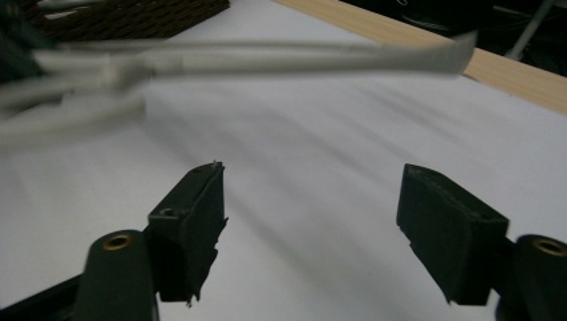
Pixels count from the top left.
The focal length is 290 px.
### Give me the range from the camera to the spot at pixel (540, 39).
Around 1.451 meters.

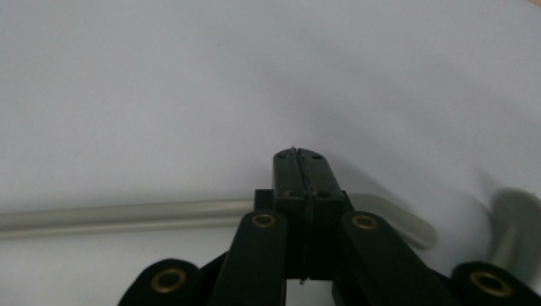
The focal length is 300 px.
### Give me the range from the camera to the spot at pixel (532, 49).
Around 0.150 meters.

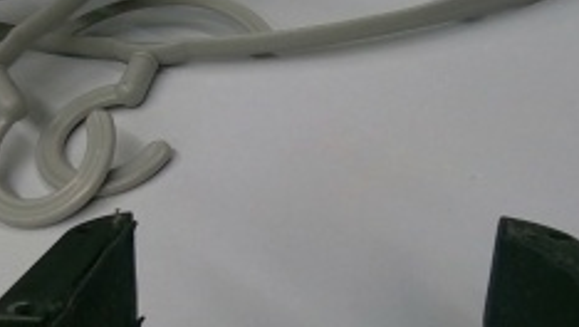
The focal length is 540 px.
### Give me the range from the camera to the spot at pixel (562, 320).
Around 0.080 meters.

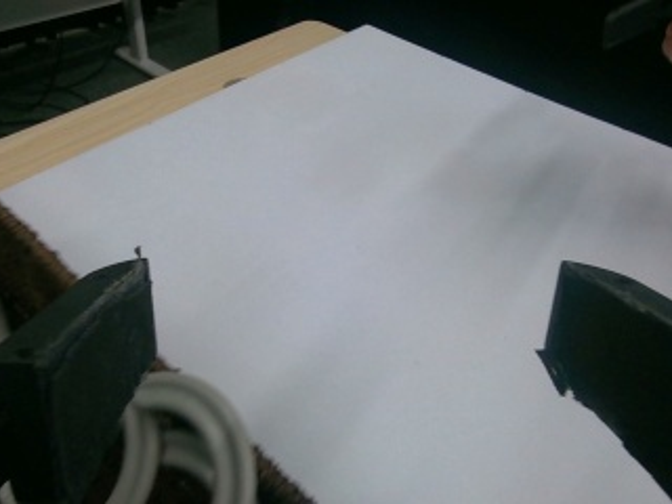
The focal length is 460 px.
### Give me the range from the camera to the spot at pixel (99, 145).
Around 0.408 meters.

